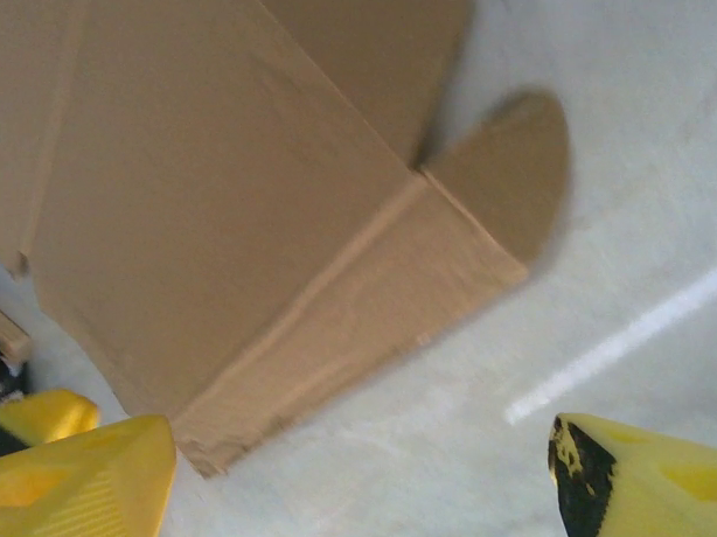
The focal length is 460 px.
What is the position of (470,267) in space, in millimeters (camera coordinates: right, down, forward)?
(41, 0, 171)

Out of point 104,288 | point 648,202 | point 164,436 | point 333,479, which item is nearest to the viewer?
point 164,436

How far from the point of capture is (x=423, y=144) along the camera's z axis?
0.523 feet

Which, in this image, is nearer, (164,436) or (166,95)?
(164,436)

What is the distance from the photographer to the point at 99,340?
0.337m

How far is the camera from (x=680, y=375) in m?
0.152

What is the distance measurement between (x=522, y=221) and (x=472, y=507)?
0.151 m

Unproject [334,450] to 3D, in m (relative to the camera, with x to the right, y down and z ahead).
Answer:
(-0.013, 0.102, 0.258)

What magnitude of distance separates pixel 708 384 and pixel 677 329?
0.072 ft

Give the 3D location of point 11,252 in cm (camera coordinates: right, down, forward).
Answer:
(-26.6, -1.2, 34.5)

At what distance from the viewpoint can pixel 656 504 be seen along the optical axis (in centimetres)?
6.2

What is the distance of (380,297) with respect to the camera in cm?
19.7

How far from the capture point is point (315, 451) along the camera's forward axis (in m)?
0.267

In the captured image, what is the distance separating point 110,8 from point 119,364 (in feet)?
0.798

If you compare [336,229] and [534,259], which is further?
[336,229]

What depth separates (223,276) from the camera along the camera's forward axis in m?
0.239

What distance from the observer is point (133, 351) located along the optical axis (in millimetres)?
319

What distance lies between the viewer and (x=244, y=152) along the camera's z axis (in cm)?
19.8

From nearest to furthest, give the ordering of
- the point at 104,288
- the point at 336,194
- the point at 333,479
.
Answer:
the point at 336,194, the point at 333,479, the point at 104,288

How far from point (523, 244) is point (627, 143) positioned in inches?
1.71

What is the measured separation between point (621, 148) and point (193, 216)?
18.8cm

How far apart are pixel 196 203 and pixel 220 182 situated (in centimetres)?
2.2

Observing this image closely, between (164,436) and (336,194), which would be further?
(336,194)
